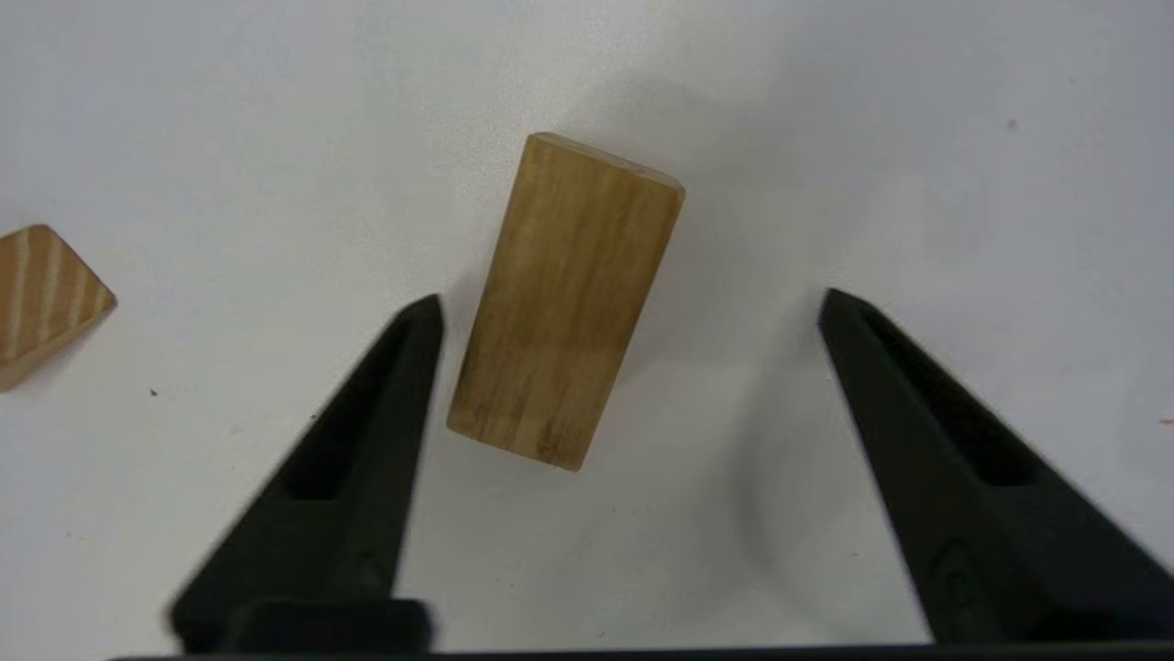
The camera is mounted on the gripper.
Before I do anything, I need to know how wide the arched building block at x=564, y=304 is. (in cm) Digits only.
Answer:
2.8
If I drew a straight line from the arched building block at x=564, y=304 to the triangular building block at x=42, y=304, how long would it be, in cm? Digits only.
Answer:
13.0
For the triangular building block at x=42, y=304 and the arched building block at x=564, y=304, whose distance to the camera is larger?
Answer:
triangular building block
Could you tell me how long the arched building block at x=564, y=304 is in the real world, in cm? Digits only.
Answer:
6.0
